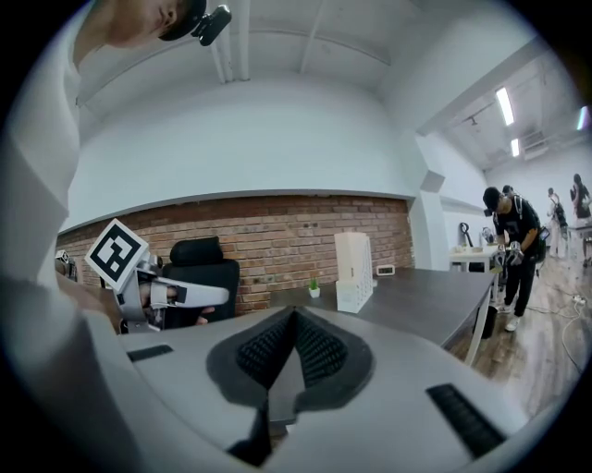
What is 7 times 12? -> 84
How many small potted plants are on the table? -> Just one
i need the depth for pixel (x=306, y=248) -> 99.3 centimeters
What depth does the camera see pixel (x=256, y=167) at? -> 85.8 centimeters
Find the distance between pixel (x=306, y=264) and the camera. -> 98.1 centimeters
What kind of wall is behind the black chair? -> A brick wall, painted white above
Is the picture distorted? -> Yes, it has strong fisheye distortion with dark corners.
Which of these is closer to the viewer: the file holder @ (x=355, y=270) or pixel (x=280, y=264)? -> The file holder @ (x=355, y=270)
